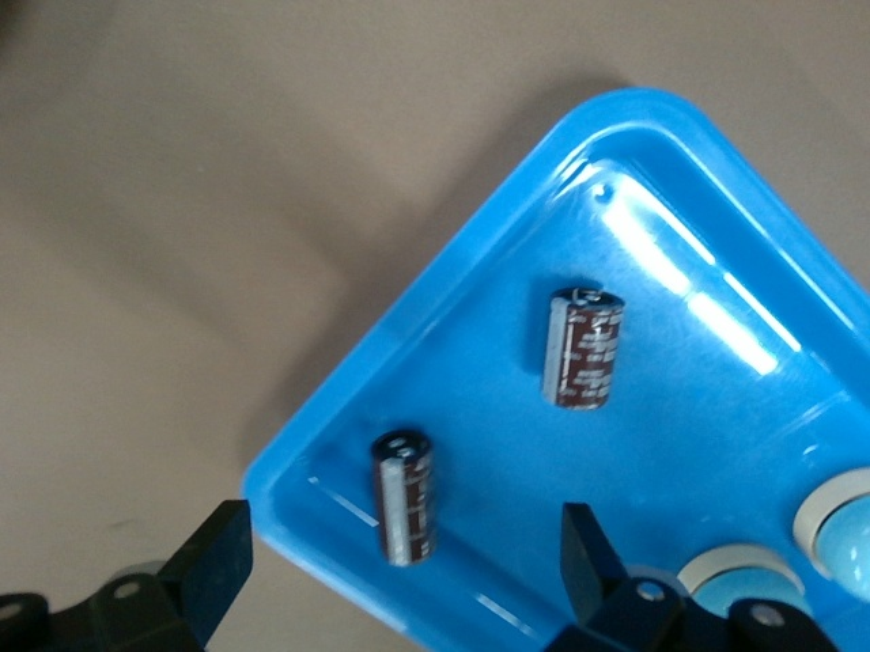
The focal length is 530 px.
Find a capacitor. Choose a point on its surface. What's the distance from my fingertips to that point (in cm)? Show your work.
Where the fingertips would meet: pixel (406, 530), depth ~ 16.4 cm
Capacitor: pixel (403, 451), depth ~ 24.4 cm
Ahead = object depth - fingertip depth = 24.4 - 16.4 = 8.0 cm
Right of the fingertips ~ -0.6 cm
Down from the fingertips ~ -0.7 cm
Distance = sqrt(ahead**2 + right**2 + down**2) = sqrt(8.0**2 + (-0.6)**2 + (-0.7)**2) = 8.1 cm
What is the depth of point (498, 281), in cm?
23.2
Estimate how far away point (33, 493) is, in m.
0.291
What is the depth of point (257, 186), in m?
0.225
